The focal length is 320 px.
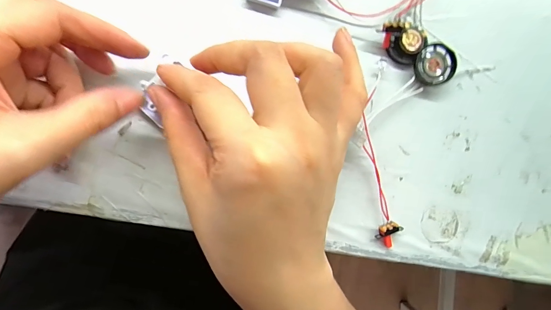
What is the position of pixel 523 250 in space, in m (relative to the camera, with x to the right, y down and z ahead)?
(0.162, 0.063, 0.208)

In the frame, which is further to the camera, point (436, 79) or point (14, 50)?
point (436, 79)

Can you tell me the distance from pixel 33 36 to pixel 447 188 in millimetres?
238

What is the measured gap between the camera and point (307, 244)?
0.493 ft

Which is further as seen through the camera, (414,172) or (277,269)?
(414,172)

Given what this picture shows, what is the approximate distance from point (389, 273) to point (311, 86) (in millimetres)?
1005

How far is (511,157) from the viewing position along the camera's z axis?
0.683 feet

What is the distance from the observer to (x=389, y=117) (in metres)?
0.204

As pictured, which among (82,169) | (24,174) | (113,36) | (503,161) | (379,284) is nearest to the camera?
(24,174)

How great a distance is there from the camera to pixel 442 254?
0.204 m

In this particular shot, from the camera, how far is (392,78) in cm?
20.2

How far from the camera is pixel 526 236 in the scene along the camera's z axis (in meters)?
0.208

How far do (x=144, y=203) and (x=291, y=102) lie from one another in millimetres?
113

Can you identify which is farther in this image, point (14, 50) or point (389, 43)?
point (389, 43)

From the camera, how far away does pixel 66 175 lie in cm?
18.5

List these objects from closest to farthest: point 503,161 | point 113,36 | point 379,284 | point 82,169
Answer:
point 113,36 < point 82,169 < point 503,161 < point 379,284

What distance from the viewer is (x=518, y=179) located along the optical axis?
209 mm

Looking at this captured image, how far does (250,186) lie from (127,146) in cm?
10.5

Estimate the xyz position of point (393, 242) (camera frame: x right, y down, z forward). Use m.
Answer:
(0.074, 0.055, 0.199)

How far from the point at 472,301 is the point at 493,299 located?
12.1cm

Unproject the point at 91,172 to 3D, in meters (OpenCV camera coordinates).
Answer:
(-0.108, 0.011, 0.186)

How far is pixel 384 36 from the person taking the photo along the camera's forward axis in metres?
0.198

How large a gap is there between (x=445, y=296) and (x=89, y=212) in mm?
813
